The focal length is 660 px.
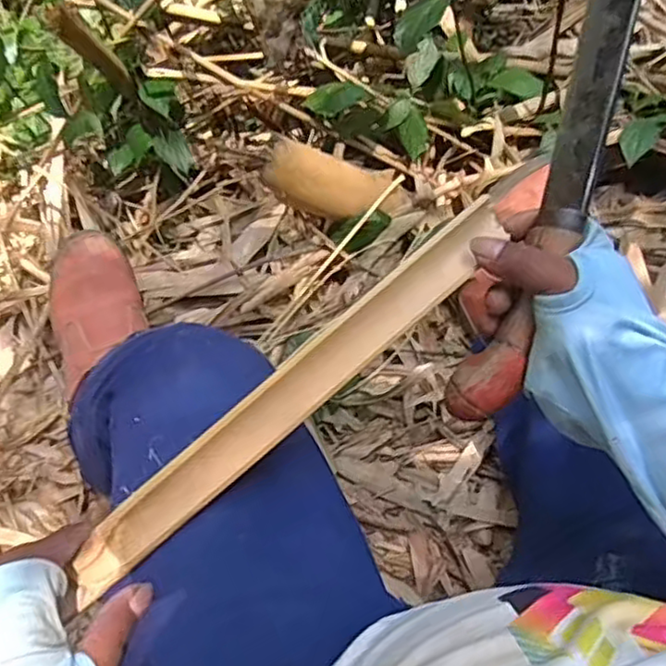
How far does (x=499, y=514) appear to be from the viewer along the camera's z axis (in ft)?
2.407

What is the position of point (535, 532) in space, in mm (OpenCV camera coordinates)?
(183, 180, 599)

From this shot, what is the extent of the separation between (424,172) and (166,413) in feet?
2.342

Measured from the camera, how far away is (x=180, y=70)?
3.093 feet

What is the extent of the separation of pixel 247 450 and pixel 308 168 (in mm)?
490

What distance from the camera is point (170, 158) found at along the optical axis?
0.993m

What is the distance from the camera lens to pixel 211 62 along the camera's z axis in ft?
3.030

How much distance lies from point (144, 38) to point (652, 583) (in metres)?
0.896

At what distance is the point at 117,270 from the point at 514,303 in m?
0.613

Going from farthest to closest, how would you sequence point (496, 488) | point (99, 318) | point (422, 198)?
point (422, 198) → point (99, 318) → point (496, 488)

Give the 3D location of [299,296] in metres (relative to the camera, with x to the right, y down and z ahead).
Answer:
(-0.047, -0.051, 0.918)

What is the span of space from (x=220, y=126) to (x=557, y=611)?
0.980m

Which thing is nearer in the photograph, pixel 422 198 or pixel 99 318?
pixel 99 318

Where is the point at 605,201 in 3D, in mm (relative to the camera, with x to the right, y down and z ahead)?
(439, -213, 1068)

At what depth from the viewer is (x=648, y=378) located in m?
0.347

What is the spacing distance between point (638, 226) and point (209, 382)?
82.0 cm

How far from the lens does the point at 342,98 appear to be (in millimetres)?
945

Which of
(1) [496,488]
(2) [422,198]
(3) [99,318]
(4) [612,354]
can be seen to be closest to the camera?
(4) [612,354]

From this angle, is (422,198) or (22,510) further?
(422,198)

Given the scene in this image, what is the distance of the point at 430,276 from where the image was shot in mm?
409

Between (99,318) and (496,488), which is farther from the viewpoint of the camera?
(99,318)

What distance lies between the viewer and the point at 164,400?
1.435 feet

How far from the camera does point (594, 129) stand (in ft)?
1.297
